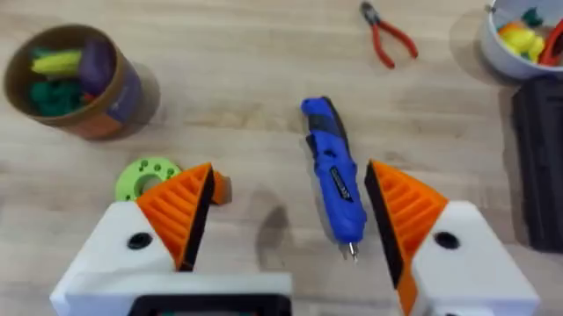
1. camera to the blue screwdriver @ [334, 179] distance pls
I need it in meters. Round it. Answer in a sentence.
The camera sees the blue screwdriver @ [334, 179] at a depth of 0.40 m.
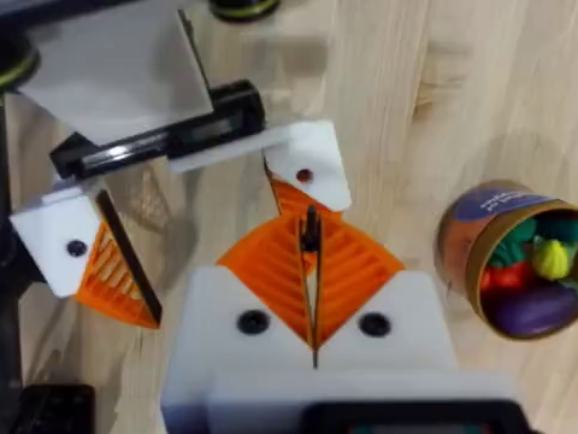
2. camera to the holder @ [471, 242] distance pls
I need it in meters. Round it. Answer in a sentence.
The camera sees the holder @ [471, 242] at a depth of 0.40 m.
